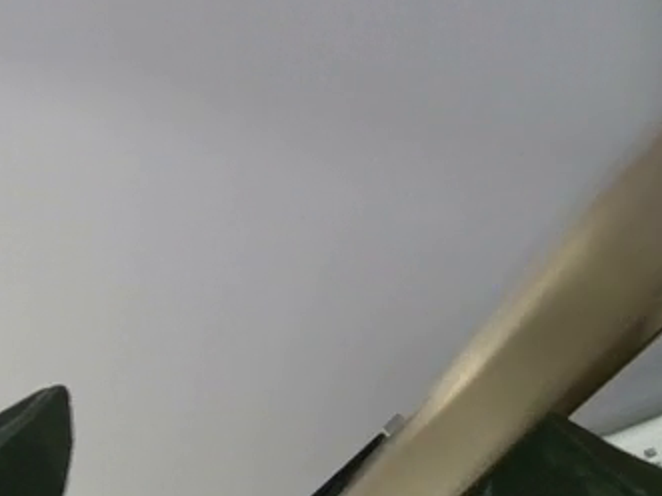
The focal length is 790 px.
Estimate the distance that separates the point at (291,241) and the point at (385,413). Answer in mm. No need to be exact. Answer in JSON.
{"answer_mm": 236}
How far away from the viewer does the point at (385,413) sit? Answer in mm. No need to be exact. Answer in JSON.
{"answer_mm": 861}
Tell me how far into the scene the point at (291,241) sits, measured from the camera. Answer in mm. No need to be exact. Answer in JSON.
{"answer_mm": 754}
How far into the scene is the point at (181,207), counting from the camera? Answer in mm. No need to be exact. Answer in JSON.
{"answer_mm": 722}
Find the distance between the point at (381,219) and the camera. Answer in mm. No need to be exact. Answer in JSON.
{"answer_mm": 761}
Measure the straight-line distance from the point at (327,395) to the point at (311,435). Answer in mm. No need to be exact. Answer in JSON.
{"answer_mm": 55}
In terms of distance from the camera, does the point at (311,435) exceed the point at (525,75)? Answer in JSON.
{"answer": true}
